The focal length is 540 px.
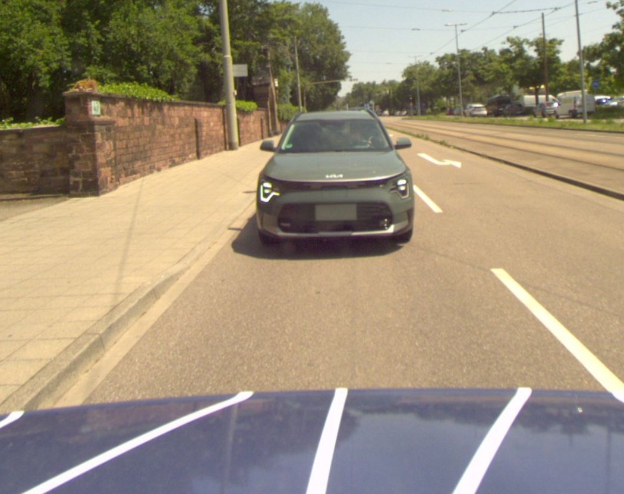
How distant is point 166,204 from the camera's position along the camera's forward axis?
10560 millimetres

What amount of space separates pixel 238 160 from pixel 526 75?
4991 centimetres

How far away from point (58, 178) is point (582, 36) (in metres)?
24.9

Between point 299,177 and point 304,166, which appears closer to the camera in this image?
point 299,177

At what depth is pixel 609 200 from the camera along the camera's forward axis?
8.89 meters

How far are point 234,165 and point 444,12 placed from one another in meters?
11.8

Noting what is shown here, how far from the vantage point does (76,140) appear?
10.7 m

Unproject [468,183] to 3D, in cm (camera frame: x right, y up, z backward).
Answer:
(353, 143, -1193)

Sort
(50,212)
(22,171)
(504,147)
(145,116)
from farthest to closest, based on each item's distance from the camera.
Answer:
1. (504,147)
2. (145,116)
3. (22,171)
4. (50,212)

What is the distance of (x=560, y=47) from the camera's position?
175 ft

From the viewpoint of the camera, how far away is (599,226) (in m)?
7.22

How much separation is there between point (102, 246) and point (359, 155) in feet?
12.0

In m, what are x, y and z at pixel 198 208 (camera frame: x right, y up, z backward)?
(-2.00, 0.73, -9.90)

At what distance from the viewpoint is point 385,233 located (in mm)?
5746

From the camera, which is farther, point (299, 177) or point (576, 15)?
point (576, 15)

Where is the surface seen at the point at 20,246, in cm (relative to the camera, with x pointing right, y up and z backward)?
(-384, 7, -761)

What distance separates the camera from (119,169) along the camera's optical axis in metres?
12.2

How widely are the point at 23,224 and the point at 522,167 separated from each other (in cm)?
1102

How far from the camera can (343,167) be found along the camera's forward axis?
21.0 feet

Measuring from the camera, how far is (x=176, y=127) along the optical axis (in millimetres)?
16234

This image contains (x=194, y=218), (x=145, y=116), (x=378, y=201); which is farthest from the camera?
(x=145, y=116)

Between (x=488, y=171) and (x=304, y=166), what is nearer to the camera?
(x=304, y=166)

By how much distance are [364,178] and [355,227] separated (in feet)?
1.75
